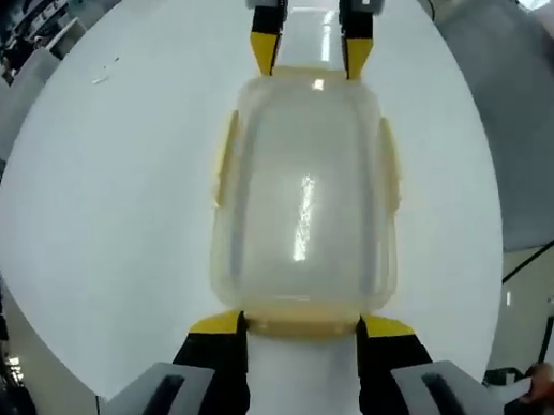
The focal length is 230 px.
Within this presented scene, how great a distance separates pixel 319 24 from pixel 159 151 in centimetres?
27.1

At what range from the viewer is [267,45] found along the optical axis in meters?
0.14

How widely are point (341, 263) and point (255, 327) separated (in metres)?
0.07

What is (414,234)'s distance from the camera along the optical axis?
0.16 meters

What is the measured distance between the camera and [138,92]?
0.762 ft

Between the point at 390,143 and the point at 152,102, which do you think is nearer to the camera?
the point at 390,143

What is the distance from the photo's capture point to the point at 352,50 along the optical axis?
0.440 ft

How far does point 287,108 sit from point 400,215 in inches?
5.09

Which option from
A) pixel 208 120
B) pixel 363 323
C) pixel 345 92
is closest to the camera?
pixel 363 323

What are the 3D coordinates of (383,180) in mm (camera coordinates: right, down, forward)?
(78, -20, 154)

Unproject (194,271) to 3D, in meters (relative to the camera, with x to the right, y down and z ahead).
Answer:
(-0.065, 0.049, 0.164)

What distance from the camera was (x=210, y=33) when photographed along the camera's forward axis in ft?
0.83

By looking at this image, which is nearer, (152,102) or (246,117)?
(246,117)

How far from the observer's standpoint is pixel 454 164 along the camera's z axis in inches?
6.63

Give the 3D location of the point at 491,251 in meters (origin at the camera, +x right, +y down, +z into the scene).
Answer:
(0.203, 0.044, 0.141)

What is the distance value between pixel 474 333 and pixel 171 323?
0.27m

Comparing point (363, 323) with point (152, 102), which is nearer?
point (363, 323)

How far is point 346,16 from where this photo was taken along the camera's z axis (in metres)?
0.11

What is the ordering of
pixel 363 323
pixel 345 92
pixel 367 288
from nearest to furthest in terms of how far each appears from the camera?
pixel 363 323, pixel 367 288, pixel 345 92

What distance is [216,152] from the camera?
189 mm

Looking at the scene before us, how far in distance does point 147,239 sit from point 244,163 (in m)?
0.11

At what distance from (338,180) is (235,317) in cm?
11.2

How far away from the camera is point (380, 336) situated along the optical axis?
7.6 centimetres
